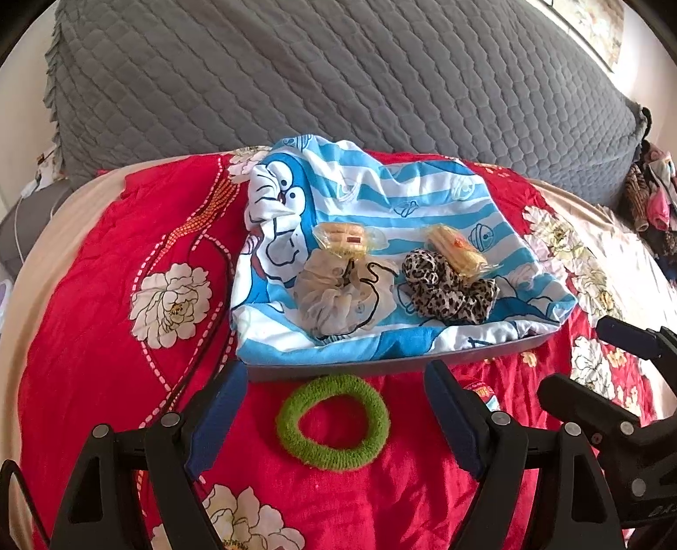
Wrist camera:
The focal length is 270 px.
Q: Work out how far the beige scrunchie located at [338, 292] is from the tray located at [386, 365].
A: Approximately 2.7 inches
Q: How far away does the beige scrunchie located at [338, 292] sit from the point where this was shot?
A: Approximately 8.5 inches
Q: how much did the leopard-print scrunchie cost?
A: can't tell from the photo
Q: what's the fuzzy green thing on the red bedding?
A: it's a fuzzy green ring, maybe a hair tie.
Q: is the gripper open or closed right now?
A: the gripper is open.
Q: How far off is the point at [524, 434] from whoever took this picture?
A: Approximately 2.2 inches
